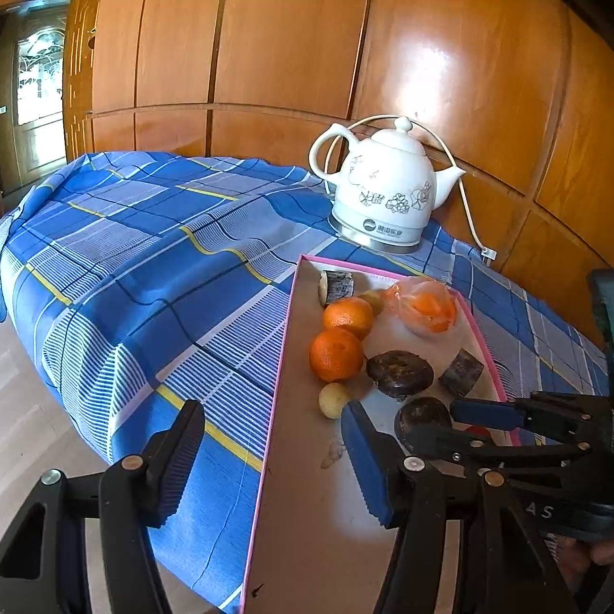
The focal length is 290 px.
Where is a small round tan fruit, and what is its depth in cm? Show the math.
Location: (333, 397)
Opposite edges: (323, 414), (342, 385)
Span in pixels = √((342 − 323)² + (414 − 385)²) = 35 px
Physical span ≈ 2.2 cm
Distance = focal length × physical span ÷ span in pixels = 290 × 2.2 ÷ 35 = 18.2 cm
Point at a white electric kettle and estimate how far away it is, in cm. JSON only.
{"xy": [388, 195], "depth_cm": 32.9}
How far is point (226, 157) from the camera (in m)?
0.65
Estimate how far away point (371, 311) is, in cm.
22.5
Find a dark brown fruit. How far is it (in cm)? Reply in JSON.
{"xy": [401, 374], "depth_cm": 18.2}
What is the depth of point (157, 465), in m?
0.07
